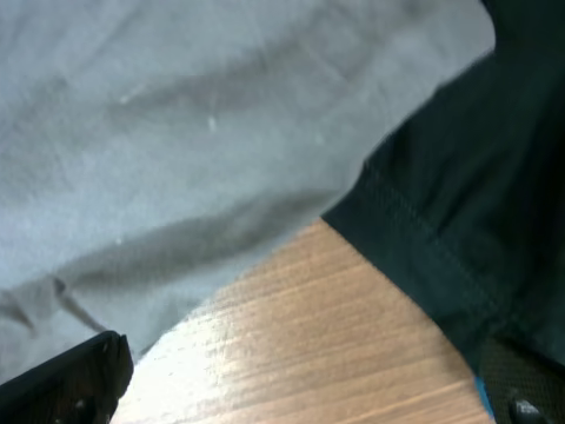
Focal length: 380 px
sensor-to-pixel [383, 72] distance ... 14 centimeters
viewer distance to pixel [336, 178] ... 16 centimeters
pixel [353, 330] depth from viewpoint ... 19 centimeters
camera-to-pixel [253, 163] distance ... 16 centimeters
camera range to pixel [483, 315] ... 18 centimeters
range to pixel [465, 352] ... 19 centimeters
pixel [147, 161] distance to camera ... 16 centimeters
